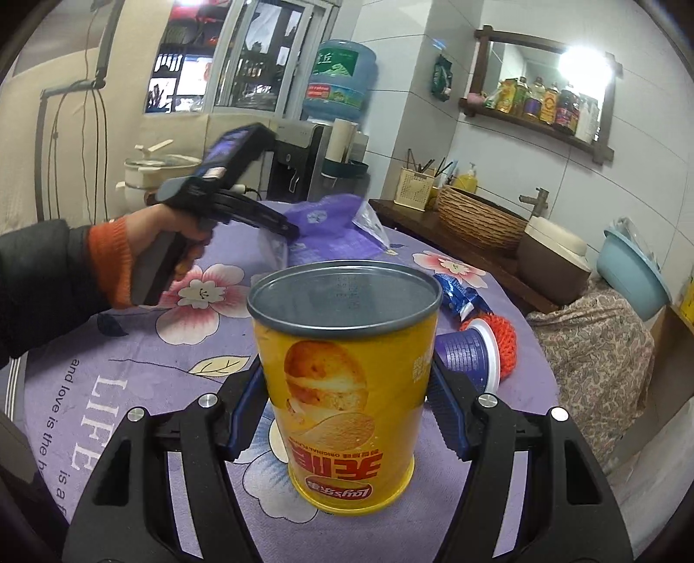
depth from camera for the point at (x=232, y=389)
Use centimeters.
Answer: Roughly 8.0cm.
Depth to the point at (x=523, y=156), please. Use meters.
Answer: Estimated at 0.885m.
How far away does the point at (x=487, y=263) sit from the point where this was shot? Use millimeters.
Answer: Estimated at 694mm.
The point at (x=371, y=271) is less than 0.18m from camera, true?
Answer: Yes
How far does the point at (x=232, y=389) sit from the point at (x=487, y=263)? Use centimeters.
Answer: About 76.2cm apart.
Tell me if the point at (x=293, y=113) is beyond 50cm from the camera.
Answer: Yes
